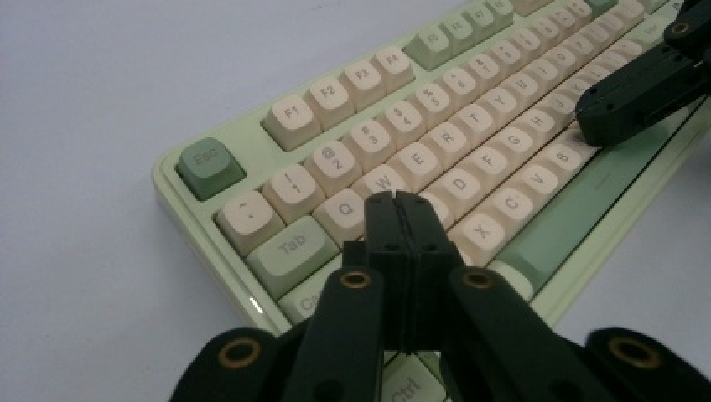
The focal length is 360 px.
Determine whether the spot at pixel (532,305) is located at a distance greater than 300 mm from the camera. no
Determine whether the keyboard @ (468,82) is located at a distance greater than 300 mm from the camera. no
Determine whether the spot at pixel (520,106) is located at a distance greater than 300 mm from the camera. no
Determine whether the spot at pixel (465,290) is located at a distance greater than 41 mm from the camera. yes
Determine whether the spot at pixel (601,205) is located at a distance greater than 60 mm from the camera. yes
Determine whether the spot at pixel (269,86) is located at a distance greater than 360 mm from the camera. no
